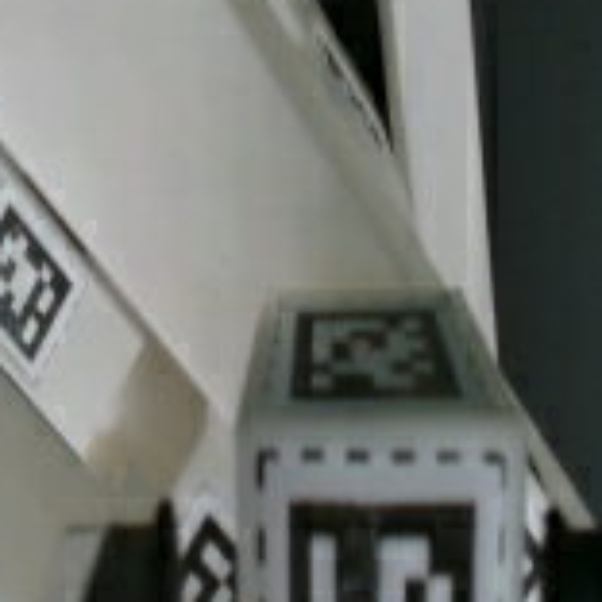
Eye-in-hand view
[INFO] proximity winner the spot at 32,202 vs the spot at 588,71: the spot at 32,202
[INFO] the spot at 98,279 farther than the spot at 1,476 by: 5.2 cm
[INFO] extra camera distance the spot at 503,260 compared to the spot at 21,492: 8.5 cm
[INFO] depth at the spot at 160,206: 9.1 cm
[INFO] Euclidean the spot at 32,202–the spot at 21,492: 6.0 cm
